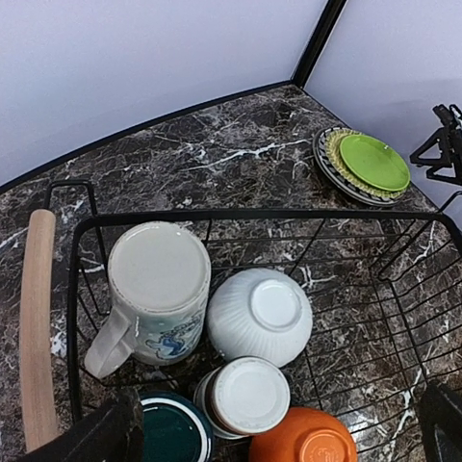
> If the dish rack @ (408, 317) slid sideways at a constant speed, which way, right or left, would get it out of the photo later?
A) left
B) right
A
> Should an alarm that triggers when the patterned mug @ (158, 264) is left of the gripper in the camera view stay silent?
A) no
B) yes
A
